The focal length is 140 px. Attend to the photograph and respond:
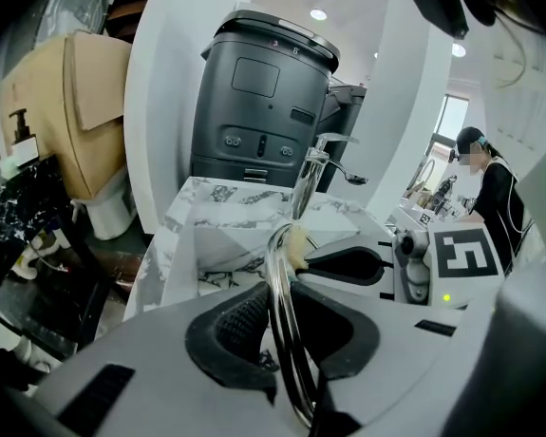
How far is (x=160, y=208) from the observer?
0.568 metres

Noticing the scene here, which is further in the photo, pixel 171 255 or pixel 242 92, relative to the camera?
pixel 242 92

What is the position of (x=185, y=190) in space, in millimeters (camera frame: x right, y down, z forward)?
(-151, -47, 223)

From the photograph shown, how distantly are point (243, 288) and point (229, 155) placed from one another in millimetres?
563

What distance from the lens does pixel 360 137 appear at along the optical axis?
0.490m

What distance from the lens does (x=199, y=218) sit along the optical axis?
0.236 m

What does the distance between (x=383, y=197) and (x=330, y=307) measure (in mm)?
565

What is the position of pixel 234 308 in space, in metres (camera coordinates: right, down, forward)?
(-0.021, 0.048, 0.068)

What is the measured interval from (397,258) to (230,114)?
2.028 ft

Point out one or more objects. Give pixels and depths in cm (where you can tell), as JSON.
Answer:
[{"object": "marble sink", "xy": [222, 246], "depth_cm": 26.0}, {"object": "sponge", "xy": [296, 246]}, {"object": "dark grey appliance", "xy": [259, 104], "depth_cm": 44.9}]

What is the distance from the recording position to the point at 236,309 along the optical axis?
2.74 inches

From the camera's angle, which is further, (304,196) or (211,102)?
(211,102)

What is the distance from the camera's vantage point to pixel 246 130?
1.635 ft

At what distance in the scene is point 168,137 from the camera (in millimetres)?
529

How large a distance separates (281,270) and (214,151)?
1.871ft

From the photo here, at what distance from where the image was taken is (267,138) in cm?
53.8

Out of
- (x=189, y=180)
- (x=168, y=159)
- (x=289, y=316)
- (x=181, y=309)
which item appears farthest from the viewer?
(x=168, y=159)

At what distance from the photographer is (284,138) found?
55.9cm
